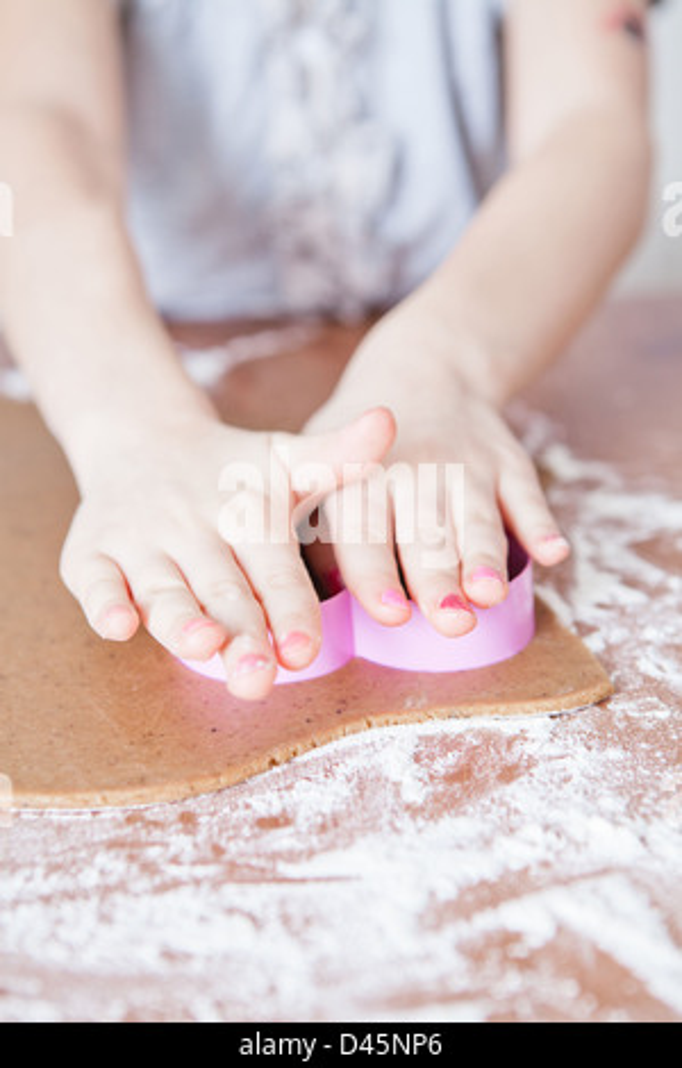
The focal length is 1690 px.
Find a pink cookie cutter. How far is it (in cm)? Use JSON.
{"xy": [417, 635], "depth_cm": 47.6}
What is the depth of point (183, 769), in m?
0.44
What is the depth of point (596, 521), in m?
0.57
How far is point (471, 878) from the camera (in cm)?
40.7
